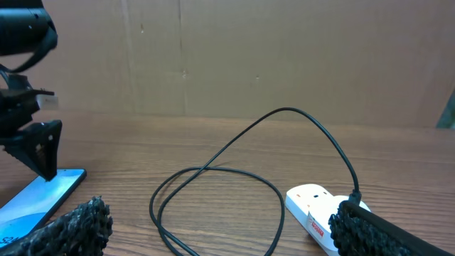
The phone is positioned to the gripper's left.
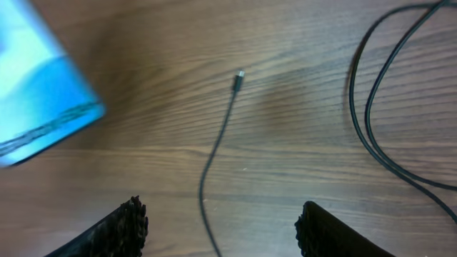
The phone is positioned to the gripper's left.
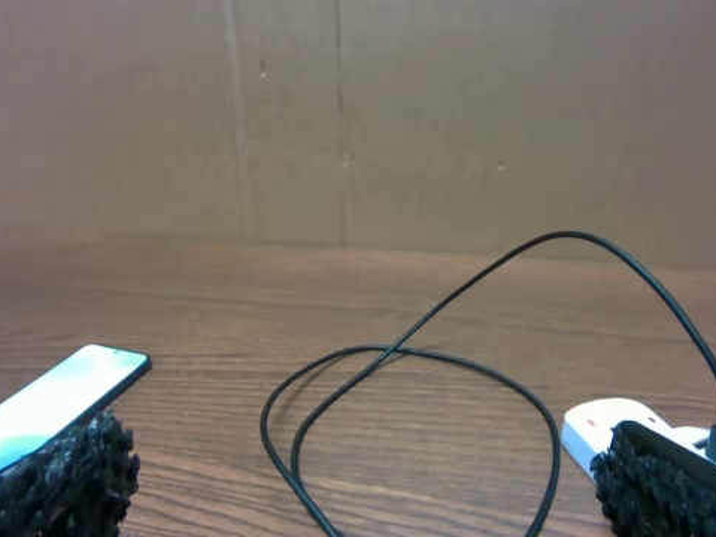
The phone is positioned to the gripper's left.
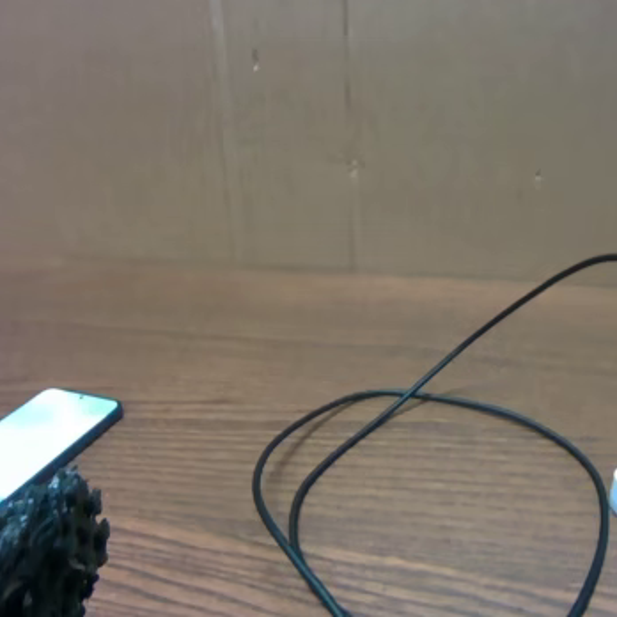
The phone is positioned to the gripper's left.
